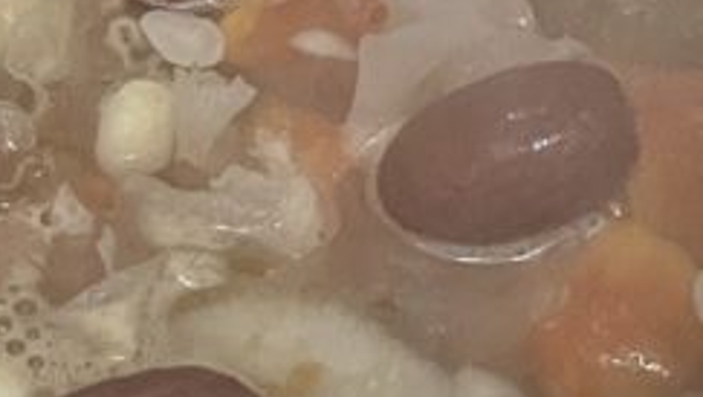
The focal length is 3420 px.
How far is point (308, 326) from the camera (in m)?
0.427
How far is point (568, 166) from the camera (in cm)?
42.4
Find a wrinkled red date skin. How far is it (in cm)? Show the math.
Location: (510, 155)
Edges: (380, 198), (632, 114)
Span in the image = √((632 - 380)² + (198 - 114)²) = 266 px
Actual span ≈ 3.3 cm
Distance from the camera = focal length · actual span / span in the image = 3420 · 3.3 / 266 = 42.4 cm
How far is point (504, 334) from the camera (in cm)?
42.8
